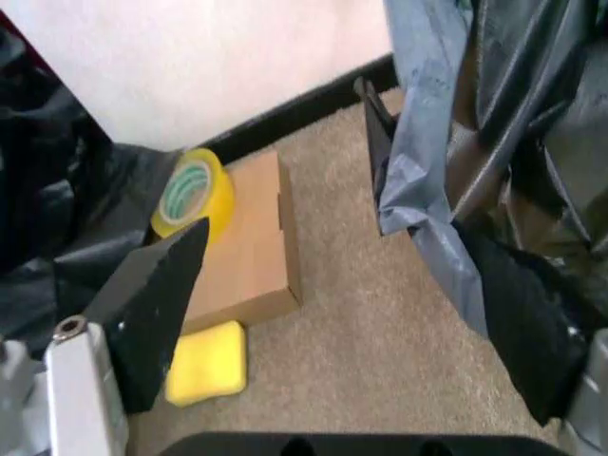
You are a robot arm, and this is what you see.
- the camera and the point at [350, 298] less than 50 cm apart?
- Yep.
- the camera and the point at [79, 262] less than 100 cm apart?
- Yep.
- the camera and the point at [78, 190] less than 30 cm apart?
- Nope.
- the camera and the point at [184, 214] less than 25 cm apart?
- Nope.
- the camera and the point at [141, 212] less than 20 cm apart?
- Nope.
